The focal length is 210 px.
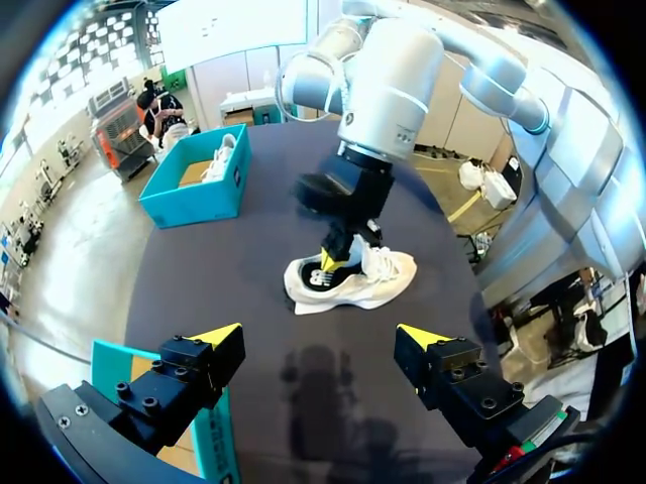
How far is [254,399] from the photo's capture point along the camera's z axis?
323 mm

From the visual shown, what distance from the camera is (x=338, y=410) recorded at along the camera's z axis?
0.317 m

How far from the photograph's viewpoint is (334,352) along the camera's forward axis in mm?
388

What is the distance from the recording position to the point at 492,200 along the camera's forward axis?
1787mm

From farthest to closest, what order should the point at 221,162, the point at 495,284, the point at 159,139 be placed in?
the point at 159,139, the point at 495,284, the point at 221,162

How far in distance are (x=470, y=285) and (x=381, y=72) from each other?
1.769 feet

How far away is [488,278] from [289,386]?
0.847 meters

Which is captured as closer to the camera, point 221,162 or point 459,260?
point 459,260

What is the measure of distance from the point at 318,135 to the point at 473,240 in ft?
3.476

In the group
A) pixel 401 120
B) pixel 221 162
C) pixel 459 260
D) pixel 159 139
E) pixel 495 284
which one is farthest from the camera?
pixel 159 139

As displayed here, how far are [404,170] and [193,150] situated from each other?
2.800 ft

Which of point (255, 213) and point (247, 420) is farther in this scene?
point (255, 213)

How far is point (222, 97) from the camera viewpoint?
188.4 cm

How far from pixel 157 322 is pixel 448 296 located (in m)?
0.728

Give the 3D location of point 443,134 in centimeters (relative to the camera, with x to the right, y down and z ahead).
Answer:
(149.6, -137.5, 202.4)

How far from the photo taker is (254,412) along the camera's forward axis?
30.7 centimetres

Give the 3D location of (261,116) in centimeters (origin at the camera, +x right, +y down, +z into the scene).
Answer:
(-55.2, -122.4, 167.2)

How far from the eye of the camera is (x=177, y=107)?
1.549 m

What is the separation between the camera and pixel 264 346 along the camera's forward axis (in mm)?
390

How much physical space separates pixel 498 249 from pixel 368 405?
0.767 m

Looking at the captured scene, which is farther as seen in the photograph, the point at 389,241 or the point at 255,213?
the point at 255,213

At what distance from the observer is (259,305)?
441mm

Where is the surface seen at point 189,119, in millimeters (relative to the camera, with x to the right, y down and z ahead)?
(-2526, -2454, 2971)
